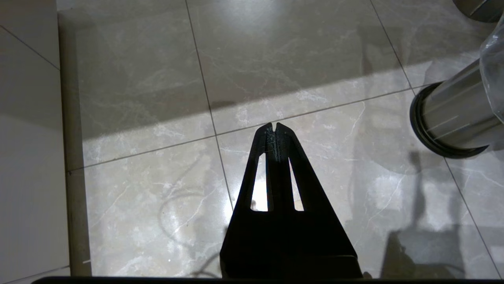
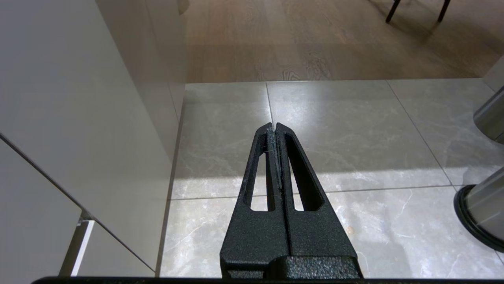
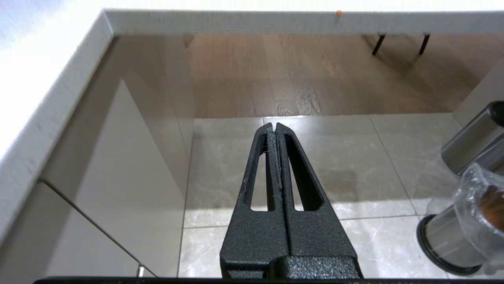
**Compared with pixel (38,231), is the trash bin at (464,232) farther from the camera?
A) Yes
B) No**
A) Yes

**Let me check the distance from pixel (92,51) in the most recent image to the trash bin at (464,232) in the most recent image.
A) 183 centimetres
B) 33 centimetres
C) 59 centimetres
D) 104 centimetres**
D) 104 centimetres

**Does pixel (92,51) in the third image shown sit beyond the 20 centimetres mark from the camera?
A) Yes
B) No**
A) Yes

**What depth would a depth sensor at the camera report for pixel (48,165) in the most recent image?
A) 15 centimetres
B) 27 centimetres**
B) 27 centimetres

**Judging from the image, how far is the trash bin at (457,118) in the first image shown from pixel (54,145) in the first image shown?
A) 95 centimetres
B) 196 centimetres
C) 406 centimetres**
A) 95 centimetres

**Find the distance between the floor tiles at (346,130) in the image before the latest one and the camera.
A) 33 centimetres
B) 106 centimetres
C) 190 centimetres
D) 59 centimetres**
B) 106 centimetres

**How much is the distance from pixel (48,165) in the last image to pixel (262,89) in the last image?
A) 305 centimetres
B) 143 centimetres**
B) 143 centimetres

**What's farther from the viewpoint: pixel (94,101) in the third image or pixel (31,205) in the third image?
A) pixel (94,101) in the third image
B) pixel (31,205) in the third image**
A) pixel (94,101) in the third image

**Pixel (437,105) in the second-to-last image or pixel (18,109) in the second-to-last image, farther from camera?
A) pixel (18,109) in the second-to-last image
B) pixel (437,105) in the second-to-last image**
B) pixel (437,105) in the second-to-last image

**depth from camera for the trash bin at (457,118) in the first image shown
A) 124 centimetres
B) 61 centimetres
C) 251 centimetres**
B) 61 centimetres

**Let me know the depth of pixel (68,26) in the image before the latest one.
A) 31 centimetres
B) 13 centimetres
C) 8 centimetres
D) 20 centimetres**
A) 31 centimetres

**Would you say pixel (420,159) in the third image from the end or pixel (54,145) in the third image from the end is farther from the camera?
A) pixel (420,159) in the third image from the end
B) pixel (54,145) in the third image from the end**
A) pixel (420,159) in the third image from the end

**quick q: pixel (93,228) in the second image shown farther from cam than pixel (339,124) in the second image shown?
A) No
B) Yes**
A) No

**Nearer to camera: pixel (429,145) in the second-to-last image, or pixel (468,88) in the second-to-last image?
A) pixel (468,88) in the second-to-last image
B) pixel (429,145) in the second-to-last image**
B) pixel (429,145) in the second-to-last image

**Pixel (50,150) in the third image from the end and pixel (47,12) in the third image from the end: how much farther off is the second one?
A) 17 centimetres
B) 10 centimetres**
B) 10 centimetres

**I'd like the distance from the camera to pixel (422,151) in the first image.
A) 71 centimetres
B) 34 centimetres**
A) 71 centimetres

